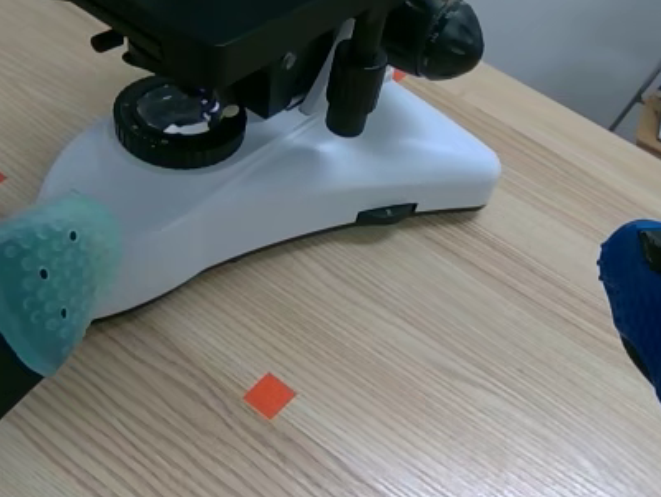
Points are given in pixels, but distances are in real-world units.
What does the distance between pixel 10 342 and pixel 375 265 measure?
1.047ft

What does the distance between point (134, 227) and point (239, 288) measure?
0.082 metres

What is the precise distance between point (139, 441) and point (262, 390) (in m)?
0.063

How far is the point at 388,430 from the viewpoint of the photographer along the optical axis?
338mm

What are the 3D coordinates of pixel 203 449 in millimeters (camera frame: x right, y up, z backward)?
(-59, -95, -316)

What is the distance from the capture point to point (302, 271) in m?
0.396

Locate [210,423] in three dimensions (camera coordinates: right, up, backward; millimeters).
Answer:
(-58, -85, -325)

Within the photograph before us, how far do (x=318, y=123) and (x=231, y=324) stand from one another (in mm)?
126

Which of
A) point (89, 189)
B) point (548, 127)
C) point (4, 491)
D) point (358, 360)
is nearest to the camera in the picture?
point (4, 491)

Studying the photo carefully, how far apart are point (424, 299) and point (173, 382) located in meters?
0.154

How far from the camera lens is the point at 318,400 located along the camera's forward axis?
34.3cm

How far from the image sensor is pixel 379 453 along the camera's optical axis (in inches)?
12.96

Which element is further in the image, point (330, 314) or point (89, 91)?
point (89, 91)

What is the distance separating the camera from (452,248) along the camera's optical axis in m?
0.433

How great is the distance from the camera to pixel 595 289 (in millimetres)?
432

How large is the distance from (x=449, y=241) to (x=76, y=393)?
0.793ft

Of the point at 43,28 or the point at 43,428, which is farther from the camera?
the point at 43,28

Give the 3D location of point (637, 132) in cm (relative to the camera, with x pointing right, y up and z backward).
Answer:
(57.6, 21.7, -114.9)

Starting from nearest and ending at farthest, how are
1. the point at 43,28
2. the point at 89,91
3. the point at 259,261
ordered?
1. the point at 259,261
2. the point at 89,91
3. the point at 43,28

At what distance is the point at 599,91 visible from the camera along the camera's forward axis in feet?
4.912

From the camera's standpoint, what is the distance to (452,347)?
14.91 inches

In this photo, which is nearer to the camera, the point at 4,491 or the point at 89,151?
the point at 4,491

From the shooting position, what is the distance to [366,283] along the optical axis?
400 millimetres
